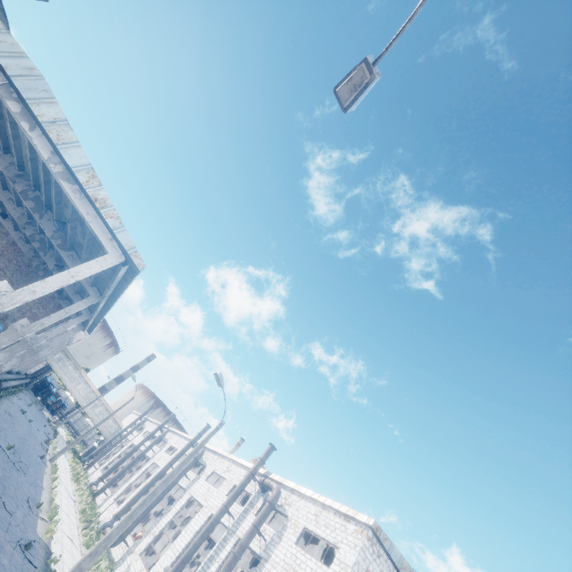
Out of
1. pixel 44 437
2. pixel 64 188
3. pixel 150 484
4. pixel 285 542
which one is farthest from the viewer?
pixel 44 437

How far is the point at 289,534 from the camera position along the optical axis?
17578 millimetres

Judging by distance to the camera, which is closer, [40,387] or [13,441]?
[13,441]

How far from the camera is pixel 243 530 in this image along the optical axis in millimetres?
19609

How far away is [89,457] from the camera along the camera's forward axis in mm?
47781

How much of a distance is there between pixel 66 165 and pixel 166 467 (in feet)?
106

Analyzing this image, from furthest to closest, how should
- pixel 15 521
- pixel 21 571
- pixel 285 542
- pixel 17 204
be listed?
pixel 17 204 → pixel 285 542 → pixel 15 521 → pixel 21 571

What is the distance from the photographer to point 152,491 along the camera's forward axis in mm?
13148

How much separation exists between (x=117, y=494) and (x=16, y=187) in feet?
117

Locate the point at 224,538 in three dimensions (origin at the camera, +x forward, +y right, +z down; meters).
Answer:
(19.84, -4.25, 17.52)

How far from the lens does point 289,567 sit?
621 inches

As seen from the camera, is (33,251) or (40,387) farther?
(40,387)

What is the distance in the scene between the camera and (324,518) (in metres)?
17.2

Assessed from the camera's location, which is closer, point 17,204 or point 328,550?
point 17,204

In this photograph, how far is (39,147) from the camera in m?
9.49

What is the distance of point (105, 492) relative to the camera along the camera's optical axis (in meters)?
35.9

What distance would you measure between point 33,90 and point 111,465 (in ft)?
174

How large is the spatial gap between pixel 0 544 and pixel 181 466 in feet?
22.6

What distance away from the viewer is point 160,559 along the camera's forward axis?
21203 millimetres

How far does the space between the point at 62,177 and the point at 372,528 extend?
2138cm

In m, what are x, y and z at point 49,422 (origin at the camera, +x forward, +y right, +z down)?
(47.31, -39.11, 22.55)

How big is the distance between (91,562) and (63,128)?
1636cm

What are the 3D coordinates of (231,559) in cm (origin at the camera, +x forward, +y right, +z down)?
(1669, -321, 1598)
